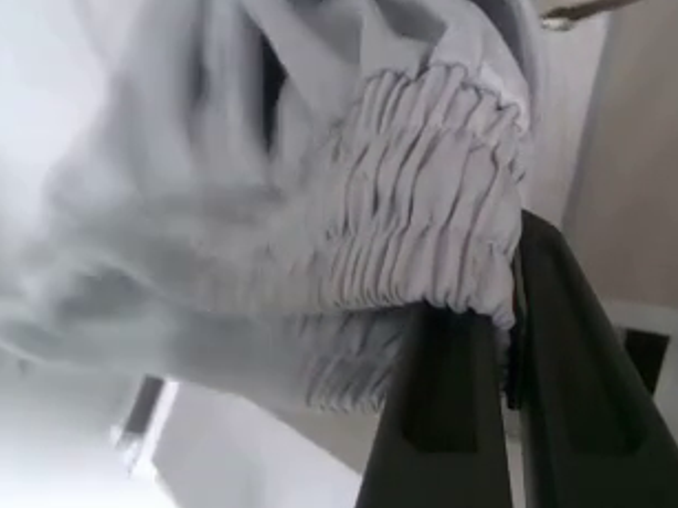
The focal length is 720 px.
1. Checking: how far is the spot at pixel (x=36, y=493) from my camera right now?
84.6 centimetres
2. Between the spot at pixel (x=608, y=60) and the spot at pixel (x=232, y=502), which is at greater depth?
The spot at pixel (x=608, y=60)
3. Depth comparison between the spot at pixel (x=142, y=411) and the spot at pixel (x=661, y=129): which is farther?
The spot at pixel (x=661, y=129)
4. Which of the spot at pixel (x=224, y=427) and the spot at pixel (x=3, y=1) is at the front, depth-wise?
The spot at pixel (x=224, y=427)
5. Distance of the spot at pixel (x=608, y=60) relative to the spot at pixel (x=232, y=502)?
93.5 centimetres
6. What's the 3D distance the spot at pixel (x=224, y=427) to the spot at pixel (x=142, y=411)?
22.3 centimetres
